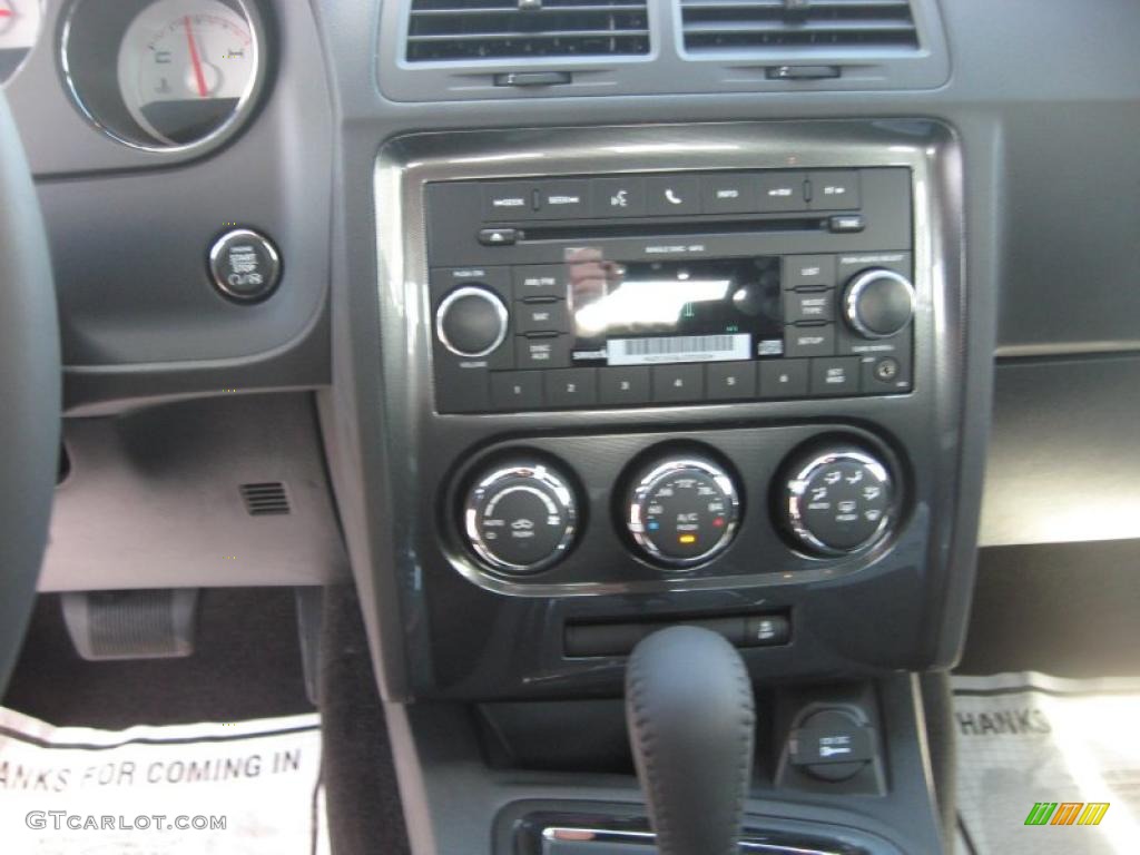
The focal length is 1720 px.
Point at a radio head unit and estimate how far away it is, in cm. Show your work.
Location: (669, 291)
Endpoints: (430, 301), (908, 281)
Size in the image = sqrt((908 - 430)^2 + (301 - 281)^2) = 478 px
Actual size: about 19.3 cm
Distance from the camera = focal length * actual size / size in the image = 1720 * 19.3 / 478 = 69.4 cm
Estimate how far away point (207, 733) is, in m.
1.110
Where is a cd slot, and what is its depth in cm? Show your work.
Location: (669, 228)
Endpoints: (519, 235), (826, 224)
Size in the image = sqrt((826 - 519)^2 + (235 - 224)^2) = 307 px
Actual size: about 12.4 cm
Distance from the camera = focal length * actual size / size in the image = 1720 * 12.4 / 307 = 69.5 cm
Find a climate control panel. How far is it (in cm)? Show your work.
Location: (677, 508)
Endpoints: (455, 518), (900, 493)
Size in the image = sqrt((900 - 455)^2 + (518 - 493)^2) = 446 px
Actual size: about 18.2 cm
Distance from the camera = focal length * actual size / size in the image = 1720 * 18.2 / 446 = 70.2 cm
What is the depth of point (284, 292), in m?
0.736
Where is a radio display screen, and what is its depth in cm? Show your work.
Location: (672, 310)
Endpoints: (570, 306), (782, 312)
Size in the image = sqrt((782 - 570)^2 + (312 - 306)^2) = 212 px
Actual size: about 8.6 cm
Distance from the camera = focal length * actual size / size in the image = 1720 * 8.6 / 212 = 69.8 cm
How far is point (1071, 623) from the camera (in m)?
1.111
